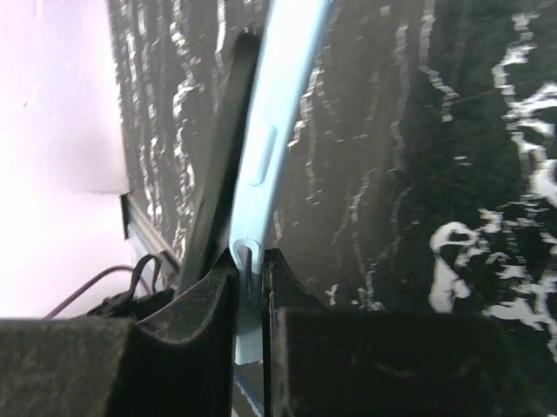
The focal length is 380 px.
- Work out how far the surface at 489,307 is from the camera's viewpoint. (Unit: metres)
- around 0.16m
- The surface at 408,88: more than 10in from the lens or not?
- nope
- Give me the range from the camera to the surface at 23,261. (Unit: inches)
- around 25in
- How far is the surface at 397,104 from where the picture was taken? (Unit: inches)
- around 7in
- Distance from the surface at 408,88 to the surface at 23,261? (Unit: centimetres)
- around 68cm
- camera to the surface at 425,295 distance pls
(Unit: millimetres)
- around 188mm
